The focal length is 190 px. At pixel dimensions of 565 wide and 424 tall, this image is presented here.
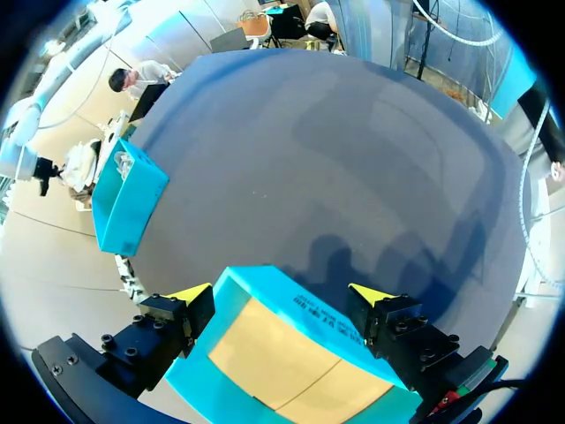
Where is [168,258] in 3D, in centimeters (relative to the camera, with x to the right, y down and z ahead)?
(-30.2, 11.2, 42.7)

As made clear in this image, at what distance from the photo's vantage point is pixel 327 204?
13.11 inches

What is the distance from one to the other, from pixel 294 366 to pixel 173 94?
1140 millimetres

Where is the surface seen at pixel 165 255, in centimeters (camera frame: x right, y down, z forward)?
(-31.4, 10.7, 43.2)

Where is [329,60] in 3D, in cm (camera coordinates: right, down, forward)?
(15.5, -49.4, 42.3)

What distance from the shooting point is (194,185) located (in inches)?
17.66

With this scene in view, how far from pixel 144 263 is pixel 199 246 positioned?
0.852 feet

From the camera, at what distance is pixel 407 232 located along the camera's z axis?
0.276 metres

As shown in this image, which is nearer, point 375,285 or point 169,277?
point 375,285

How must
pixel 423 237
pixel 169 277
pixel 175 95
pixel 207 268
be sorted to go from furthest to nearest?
pixel 175 95, pixel 169 277, pixel 207 268, pixel 423 237

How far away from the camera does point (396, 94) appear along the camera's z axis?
33.4 centimetres

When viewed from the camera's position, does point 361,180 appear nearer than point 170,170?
Yes

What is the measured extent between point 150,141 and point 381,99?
857 mm

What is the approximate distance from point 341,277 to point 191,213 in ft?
1.219

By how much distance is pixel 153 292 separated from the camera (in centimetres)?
42.4

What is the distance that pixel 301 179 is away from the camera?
359mm

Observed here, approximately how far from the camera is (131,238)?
0.452m

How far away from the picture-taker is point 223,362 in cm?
31.5

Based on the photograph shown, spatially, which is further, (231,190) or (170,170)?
(170,170)

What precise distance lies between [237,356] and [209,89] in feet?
2.788

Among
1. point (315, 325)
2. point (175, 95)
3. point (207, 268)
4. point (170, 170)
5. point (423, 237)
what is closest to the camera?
point (315, 325)

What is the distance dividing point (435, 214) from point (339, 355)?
0.297 meters

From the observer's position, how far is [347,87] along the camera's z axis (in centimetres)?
38.0
